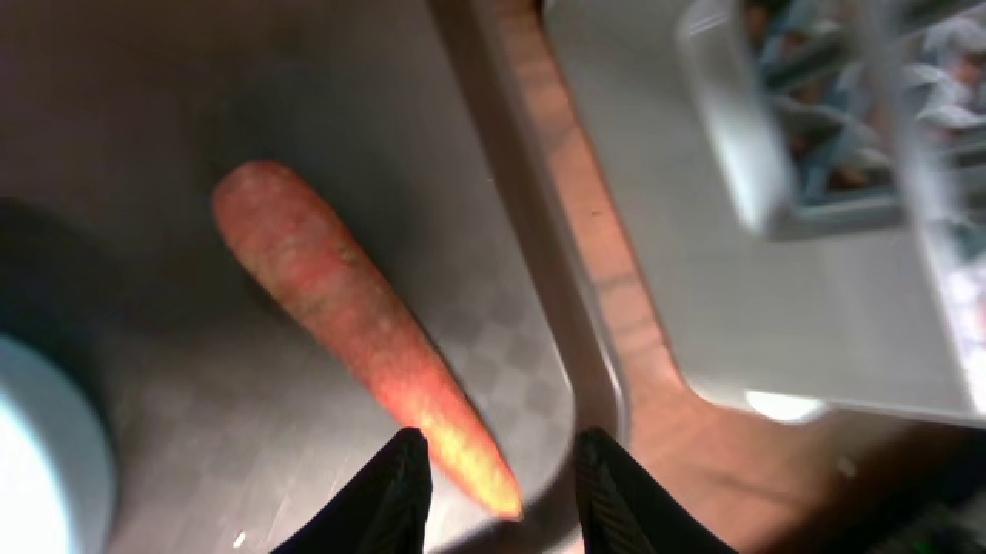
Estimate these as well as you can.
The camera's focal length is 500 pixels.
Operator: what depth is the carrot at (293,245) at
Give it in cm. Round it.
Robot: I'd say 13 cm.
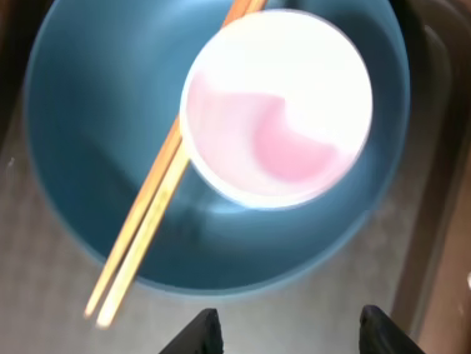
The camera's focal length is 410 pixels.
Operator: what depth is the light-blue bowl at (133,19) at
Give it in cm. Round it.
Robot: I'd say 24 cm.
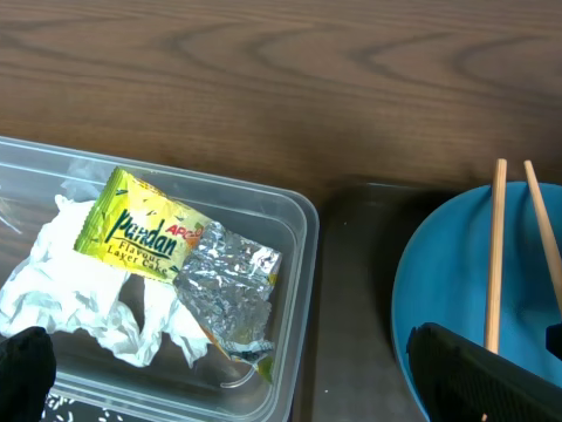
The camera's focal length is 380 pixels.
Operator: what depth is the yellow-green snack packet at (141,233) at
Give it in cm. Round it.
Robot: I'd say 24 cm.
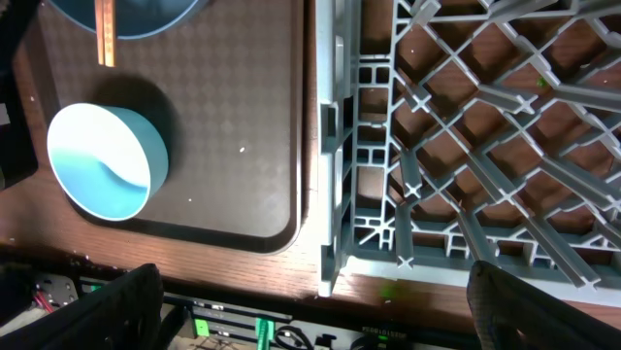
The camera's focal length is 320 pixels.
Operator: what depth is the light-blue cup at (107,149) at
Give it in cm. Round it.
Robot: I'd say 35 cm.
